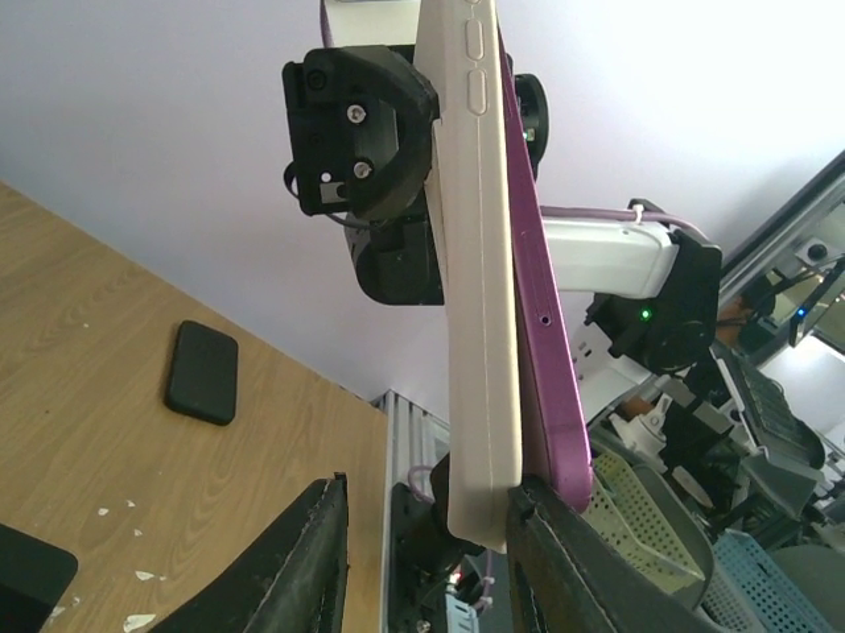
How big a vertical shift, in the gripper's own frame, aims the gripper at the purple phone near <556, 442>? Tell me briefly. 1.2 centimetres up in the wrist view.
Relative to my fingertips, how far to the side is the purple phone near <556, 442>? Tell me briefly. Best guess: 2.4 centimetres right.
